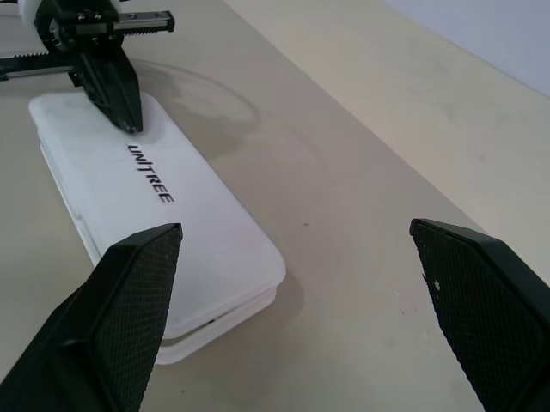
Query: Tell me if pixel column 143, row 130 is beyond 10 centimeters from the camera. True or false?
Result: True.
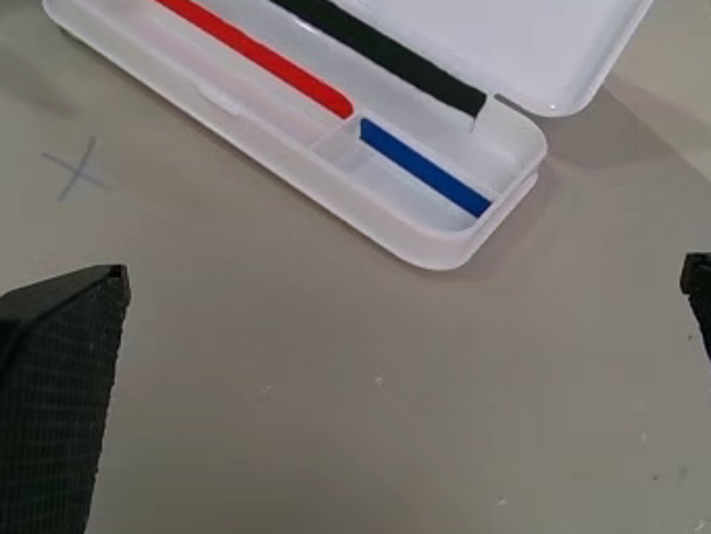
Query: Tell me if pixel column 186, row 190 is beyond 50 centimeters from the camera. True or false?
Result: False.
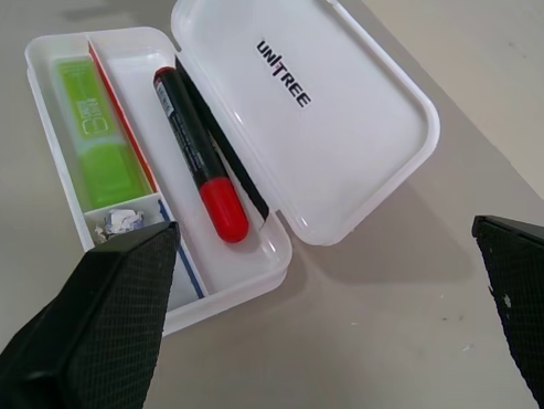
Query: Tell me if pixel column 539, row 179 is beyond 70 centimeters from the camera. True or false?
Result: False.
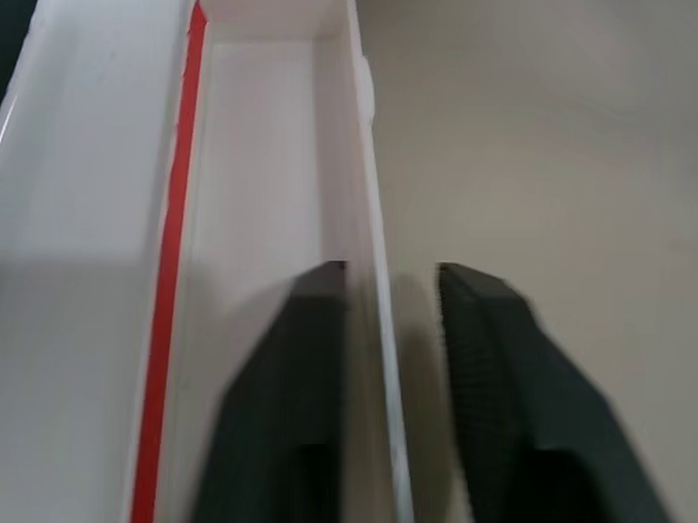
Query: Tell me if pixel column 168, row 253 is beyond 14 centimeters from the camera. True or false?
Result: False.
